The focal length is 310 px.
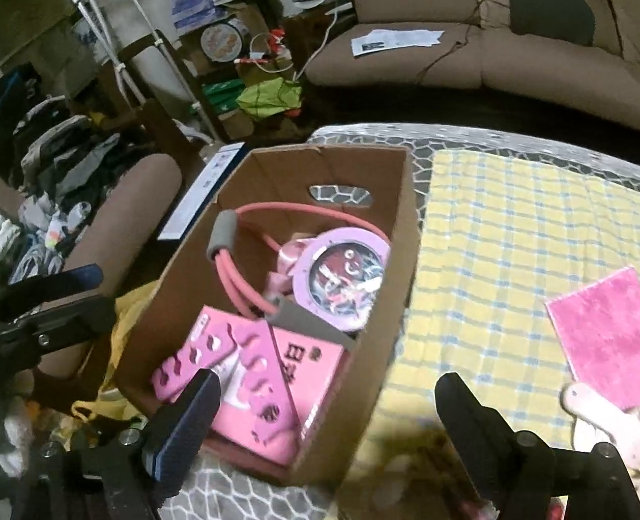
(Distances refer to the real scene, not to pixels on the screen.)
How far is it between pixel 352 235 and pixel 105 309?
0.808 feet

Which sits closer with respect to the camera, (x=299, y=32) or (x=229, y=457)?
(x=229, y=457)

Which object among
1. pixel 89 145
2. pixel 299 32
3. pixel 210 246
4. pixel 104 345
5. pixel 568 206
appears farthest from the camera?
pixel 299 32

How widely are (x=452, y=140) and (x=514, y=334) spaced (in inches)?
13.91

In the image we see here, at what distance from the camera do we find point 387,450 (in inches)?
9.88

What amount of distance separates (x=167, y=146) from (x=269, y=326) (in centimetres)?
80.8

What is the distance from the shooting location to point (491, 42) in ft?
2.474

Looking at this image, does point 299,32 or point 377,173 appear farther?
point 299,32

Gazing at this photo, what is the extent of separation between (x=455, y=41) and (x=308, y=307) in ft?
3.298

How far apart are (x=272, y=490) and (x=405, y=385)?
0.177 m

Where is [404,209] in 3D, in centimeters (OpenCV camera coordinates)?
(6.8, -4.1, 24.4)

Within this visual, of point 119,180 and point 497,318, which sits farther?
point 119,180

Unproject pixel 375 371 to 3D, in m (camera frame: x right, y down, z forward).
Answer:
(0.045, 0.089, 0.239)

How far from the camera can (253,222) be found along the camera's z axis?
0.355 metres

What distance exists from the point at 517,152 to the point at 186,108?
1516 mm

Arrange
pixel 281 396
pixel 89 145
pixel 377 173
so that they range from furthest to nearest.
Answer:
pixel 89 145, pixel 377 173, pixel 281 396

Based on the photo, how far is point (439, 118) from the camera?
3.062 ft

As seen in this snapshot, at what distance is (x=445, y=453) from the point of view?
0.187 m

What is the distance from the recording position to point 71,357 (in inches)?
22.81

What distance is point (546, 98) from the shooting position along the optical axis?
652mm

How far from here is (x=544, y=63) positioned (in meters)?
0.624

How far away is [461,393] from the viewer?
0.299ft

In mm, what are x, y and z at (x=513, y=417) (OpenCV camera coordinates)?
(183, 145, 227)
